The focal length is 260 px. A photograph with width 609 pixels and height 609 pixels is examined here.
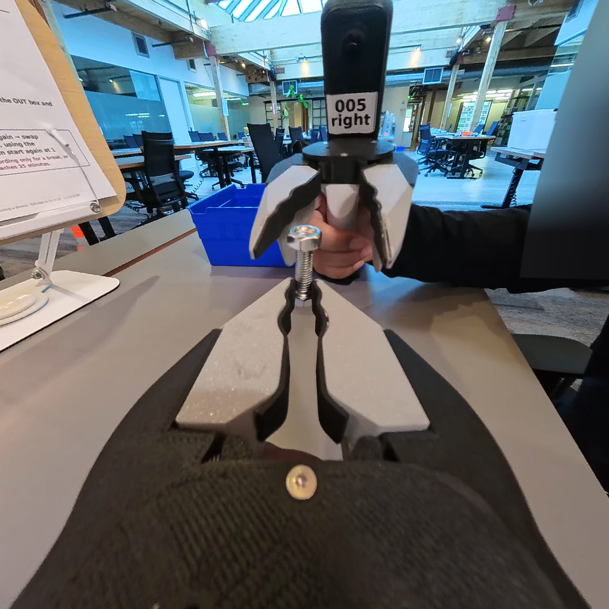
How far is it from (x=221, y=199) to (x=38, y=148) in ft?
0.84

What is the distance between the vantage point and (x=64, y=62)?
0.31 m

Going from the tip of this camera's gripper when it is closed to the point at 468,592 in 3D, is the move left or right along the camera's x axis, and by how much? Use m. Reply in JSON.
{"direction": "right", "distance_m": 0.025}

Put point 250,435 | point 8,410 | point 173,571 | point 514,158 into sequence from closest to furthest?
point 173,571, point 250,435, point 8,410, point 514,158

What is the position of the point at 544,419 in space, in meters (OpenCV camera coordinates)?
(0.187, 0.089, 0.199)

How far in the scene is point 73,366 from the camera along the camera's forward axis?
0.26 meters

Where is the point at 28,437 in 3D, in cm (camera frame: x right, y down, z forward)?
(-21.6, 10.4, 20.0)

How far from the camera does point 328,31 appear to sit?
16.4 centimetres

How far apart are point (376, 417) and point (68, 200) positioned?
16.44 inches

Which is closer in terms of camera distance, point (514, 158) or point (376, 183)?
point (376, 183)

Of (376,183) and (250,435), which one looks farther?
(376,183)

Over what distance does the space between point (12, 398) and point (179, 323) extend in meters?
0.15

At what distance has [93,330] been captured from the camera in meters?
0.31

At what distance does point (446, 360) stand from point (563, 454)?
98 millimetres

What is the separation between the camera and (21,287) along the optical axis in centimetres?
39.9

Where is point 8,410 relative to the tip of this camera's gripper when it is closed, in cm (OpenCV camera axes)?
(-25.5, 10.6, 6.8)

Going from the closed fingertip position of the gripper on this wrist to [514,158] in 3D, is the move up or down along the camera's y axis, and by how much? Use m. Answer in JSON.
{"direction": "up", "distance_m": 1.570}

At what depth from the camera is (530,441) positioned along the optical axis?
185 millimetres

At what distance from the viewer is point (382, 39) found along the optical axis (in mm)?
163

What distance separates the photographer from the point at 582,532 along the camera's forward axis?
144mm

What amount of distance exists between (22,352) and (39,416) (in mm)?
117

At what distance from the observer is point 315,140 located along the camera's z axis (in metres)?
4.81

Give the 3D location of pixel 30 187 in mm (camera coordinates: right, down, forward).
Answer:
(-297, -127, 278)

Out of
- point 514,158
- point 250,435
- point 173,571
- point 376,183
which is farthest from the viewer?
point 514,158

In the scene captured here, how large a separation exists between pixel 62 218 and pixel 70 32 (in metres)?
7.76

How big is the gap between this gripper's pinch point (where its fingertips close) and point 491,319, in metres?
0.27

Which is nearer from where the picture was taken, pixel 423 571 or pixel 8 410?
pixel 423 571
